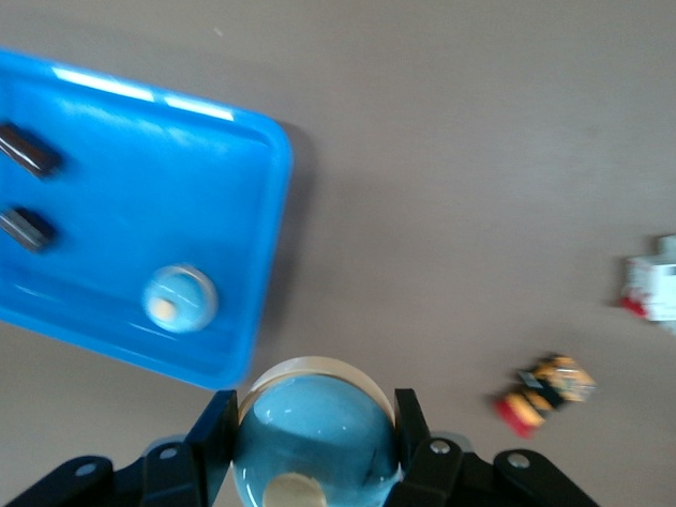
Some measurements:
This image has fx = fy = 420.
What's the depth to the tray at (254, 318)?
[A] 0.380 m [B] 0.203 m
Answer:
[A]
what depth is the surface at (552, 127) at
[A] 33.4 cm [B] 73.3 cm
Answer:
[A]
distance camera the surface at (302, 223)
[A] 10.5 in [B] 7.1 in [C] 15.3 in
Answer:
[C]
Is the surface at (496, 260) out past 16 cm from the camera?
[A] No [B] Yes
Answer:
[B]
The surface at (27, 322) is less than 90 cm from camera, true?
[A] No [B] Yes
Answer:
[B]
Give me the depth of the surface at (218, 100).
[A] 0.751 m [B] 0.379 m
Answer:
[B]
